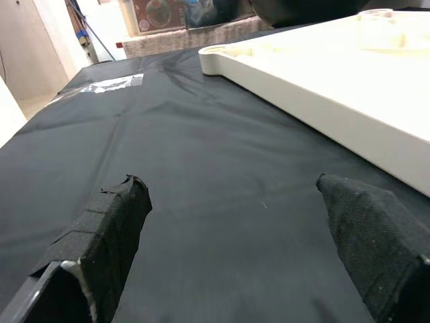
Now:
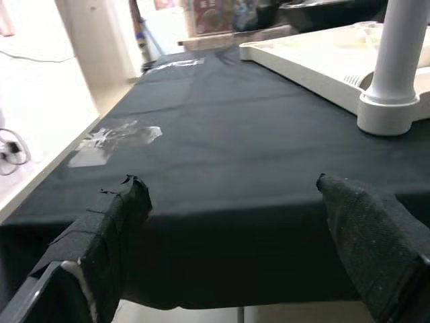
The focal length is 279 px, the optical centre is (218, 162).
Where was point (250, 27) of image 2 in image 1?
[207, 22]
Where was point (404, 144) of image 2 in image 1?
out of view
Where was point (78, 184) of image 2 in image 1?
out of view
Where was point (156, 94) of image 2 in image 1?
[39, 168]
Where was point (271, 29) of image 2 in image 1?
[234, 23]
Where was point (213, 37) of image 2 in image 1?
[162, 35]
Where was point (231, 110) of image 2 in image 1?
[192, 239]
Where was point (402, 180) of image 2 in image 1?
out of view
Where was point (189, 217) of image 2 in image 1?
out of view
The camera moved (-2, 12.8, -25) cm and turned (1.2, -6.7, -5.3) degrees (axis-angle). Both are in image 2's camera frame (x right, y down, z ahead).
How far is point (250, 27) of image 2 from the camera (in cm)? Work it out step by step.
In image 1: (207, 22)
Lens distortion: small
Without the rotation = (207, 22) rotated by (-1.2, 6.7, 5.3) degrees = (252, 30)
Parallax in y = 30 − 27 = 3 px, too small to triangulate
Depth by eye ≈ 122.2 cm
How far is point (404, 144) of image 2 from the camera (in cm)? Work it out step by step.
In image 1: out of view, so can't triangulate
Depth by eye ≈ 27.5 cm
